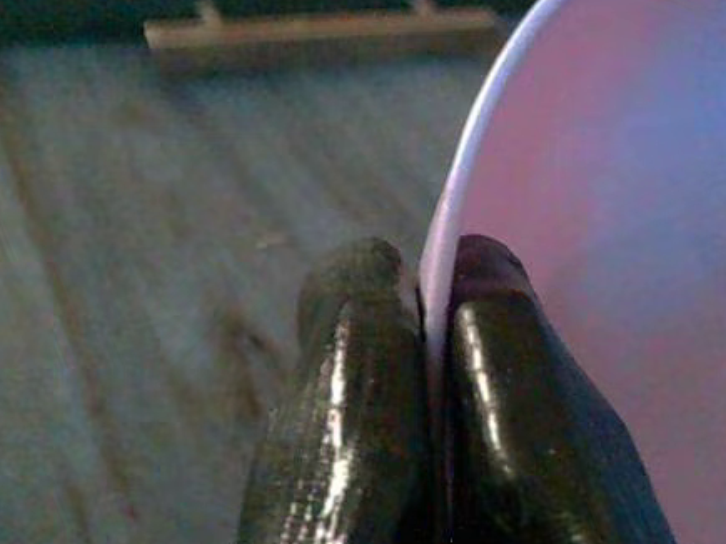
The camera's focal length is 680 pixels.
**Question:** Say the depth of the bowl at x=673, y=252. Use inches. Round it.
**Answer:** 5 in.

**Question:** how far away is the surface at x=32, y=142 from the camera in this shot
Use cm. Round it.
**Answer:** 19 cm.

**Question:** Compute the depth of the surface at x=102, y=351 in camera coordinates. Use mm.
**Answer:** 153 mm.

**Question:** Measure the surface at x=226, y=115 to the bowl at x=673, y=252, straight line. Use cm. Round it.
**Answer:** 14 cm.

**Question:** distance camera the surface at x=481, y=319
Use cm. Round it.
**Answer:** 7 cm.

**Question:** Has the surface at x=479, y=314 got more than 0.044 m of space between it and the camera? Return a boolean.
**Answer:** True

